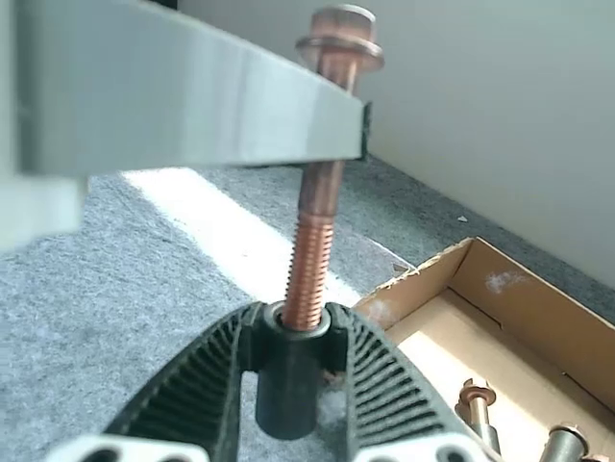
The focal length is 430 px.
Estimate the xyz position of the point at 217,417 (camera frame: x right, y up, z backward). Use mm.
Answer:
(-19, -36, -83)

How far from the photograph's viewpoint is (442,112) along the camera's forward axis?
472 mm

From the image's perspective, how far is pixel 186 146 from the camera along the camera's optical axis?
0.060m

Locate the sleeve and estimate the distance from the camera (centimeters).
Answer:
[288,385], 11.4 centimeters

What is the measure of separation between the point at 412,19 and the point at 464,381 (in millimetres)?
365

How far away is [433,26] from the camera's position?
44.6 centimetres

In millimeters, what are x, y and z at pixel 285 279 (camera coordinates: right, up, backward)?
(-24, -36, -322)

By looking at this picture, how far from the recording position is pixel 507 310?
1.059 feet

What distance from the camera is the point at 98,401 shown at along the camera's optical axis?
21.8cm

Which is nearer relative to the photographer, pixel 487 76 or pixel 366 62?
pixel 366 62

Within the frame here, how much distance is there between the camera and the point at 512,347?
1.039ft

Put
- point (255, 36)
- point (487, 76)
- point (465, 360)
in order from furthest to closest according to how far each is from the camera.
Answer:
point (255, 36) > point (487, 76) > point (465, 360)

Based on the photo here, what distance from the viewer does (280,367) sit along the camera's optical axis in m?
0.112

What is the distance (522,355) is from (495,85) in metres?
0.262

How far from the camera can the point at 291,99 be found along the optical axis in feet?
0.252

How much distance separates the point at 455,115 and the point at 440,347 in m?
0.269

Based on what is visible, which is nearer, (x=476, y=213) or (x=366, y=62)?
(x=366, y=62)

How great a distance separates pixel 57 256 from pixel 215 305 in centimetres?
11.0
